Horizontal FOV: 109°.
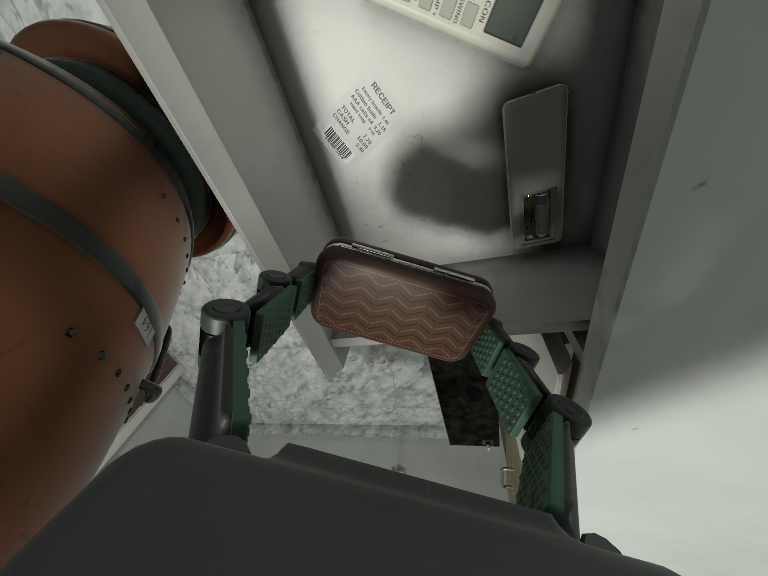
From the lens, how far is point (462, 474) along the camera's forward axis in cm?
153.5

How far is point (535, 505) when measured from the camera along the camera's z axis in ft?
0.245

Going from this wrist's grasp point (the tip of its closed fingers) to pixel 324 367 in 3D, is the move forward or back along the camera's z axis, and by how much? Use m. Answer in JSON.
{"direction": "forward", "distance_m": 0.113}

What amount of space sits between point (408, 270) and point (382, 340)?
0.056m

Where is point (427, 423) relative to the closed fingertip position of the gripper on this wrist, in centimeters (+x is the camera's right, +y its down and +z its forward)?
(27.3, 85.8, 160.8)

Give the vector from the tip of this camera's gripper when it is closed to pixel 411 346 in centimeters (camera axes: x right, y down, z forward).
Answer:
(1.0, 2.2, 1.1)

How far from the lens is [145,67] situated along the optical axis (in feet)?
0.471

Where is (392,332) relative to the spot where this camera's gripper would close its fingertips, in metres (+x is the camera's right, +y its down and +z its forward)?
(-0.002, 0.012, 0.006)

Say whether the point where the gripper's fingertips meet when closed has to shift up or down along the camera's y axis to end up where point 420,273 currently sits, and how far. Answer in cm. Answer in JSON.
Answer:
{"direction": "up", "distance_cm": 2.4}

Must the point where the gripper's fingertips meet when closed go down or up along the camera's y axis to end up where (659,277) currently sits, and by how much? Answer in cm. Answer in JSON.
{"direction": "up", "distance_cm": 2.1}

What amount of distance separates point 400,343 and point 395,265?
0.188ft

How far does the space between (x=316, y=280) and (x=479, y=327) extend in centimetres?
9.9

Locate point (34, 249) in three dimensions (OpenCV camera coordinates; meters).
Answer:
(-0.242, -0.027, 0.191)

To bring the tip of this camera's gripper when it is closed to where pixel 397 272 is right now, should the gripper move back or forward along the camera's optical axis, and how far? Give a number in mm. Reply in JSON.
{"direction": "back", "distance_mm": 20}

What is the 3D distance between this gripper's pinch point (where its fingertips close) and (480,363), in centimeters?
5.7

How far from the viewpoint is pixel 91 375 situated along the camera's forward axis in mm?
218

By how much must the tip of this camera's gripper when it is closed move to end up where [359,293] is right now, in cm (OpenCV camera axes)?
(-2.2, -1.3, -0.9)

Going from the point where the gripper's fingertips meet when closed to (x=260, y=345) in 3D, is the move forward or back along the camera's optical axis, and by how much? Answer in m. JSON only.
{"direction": "back", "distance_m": 0.058}

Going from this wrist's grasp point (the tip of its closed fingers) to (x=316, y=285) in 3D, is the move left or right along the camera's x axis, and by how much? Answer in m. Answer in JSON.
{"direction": "left", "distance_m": 0.047}

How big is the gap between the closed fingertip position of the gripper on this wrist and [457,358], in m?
0.052
